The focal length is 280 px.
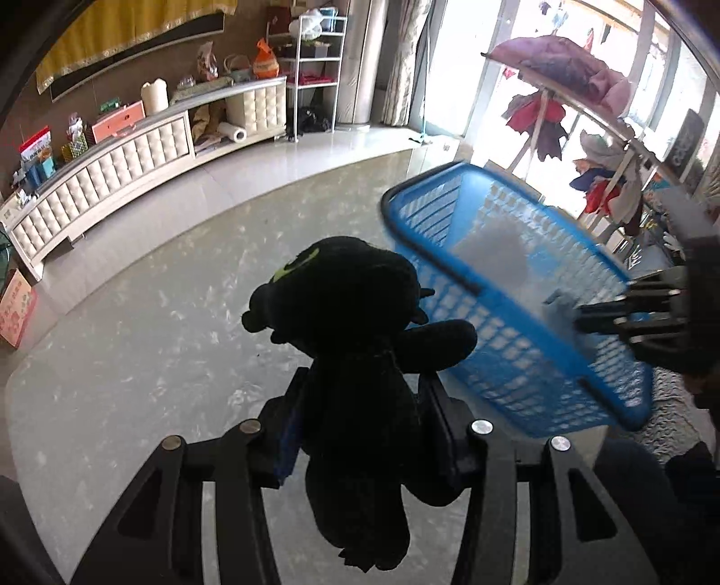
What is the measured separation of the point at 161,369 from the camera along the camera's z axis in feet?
0.676

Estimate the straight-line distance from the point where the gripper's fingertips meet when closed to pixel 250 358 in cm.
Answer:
14.3

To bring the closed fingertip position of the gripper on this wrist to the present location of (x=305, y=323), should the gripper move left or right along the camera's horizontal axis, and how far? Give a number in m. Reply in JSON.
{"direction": "left", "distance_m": 0.021}

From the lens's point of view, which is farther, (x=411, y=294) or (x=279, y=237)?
(x=279, y=237)

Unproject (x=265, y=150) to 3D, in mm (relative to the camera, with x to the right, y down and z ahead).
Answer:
(-542, -837, 1295)

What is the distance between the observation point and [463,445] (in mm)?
70

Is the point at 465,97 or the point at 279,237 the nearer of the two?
the point at 279,237

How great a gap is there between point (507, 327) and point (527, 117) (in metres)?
0.874

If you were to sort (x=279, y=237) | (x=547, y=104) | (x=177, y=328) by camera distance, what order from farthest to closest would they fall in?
(x=547, y=104) > (x=279, y=237) > (x=177, y=328)

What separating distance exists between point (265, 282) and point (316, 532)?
0.802ft

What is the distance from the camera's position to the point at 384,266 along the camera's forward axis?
100 mm

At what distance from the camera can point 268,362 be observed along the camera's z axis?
23.2 cm

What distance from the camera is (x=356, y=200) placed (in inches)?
15.39

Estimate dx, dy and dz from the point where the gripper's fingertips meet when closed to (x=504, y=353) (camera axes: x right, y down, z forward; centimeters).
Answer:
(9.0, -0.2, 2.7)

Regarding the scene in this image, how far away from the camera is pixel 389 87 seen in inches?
58.04

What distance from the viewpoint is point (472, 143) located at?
1.590m

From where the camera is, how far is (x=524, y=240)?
0.799ft

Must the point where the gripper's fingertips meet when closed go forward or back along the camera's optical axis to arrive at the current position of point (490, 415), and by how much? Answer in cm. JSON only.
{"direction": "forward", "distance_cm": 8.3}

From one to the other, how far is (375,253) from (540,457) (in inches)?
3.61

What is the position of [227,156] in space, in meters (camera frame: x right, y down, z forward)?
(-0.739, -0.792, 1.227)

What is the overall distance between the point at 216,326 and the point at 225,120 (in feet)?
5.286

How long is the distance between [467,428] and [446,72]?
2148 mm

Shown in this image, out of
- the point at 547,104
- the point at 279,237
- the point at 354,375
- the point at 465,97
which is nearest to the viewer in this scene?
the point at 354,375

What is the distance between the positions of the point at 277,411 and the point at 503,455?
0.072 m

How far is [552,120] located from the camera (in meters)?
0.581

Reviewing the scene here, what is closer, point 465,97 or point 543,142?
point 543,142

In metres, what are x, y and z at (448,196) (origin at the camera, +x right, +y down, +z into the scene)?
(0.082, -0.101, 0.243)
